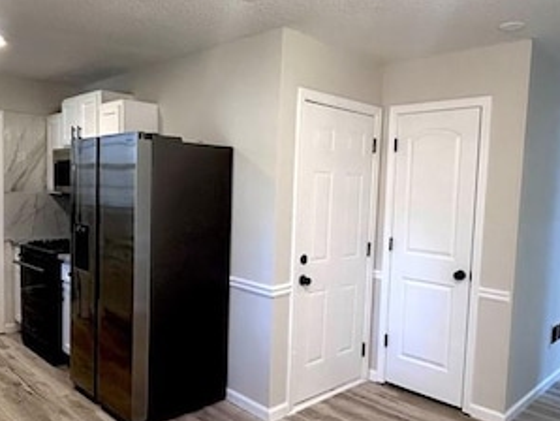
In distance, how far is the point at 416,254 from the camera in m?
3.67

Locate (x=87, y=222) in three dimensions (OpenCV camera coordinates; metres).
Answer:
(-1.27, 0.08, 3.27)

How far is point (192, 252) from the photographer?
125 inches

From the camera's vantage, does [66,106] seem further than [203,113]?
Yes

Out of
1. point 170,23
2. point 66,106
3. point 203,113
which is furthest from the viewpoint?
point 66,106

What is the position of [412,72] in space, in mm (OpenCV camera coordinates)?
(933, -975, 3664)

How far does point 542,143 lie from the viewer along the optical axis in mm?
3411

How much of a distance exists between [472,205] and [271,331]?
1554mm

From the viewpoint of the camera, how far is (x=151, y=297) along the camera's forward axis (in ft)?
9.74

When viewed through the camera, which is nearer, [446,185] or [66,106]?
[446,185]

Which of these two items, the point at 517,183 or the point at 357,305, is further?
the point at 357,305

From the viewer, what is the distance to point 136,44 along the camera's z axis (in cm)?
343

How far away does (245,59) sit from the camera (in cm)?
325

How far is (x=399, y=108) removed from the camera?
12.3ft

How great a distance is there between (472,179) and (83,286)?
267 cm

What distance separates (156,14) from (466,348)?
2841 millimetres

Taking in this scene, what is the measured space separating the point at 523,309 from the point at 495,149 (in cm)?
106

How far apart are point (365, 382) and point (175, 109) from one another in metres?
2.51

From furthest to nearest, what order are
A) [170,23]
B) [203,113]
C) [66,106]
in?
1. [66,106]
2. [203,113]
3. [170,23]

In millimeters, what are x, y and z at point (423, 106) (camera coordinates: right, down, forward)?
(998, -724, 3606)

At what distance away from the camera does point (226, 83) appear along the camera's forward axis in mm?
3391

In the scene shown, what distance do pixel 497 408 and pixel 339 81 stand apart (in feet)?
7.70

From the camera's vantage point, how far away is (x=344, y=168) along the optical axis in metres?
3.56
